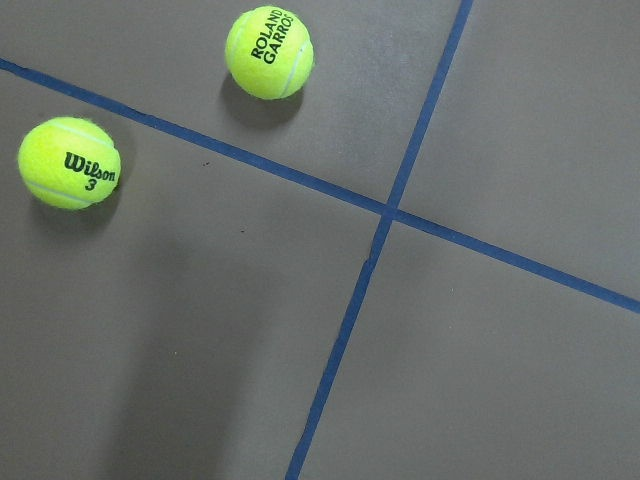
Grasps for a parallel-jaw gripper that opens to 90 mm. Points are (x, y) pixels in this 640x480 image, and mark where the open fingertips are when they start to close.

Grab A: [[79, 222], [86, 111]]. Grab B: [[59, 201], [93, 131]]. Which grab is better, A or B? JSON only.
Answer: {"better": "A", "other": "slips"}

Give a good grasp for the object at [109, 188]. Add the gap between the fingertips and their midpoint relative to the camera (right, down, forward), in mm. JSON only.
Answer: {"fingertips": [[47, 218], [105, 115]], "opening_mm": 89, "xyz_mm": [-186, -55, 351]}

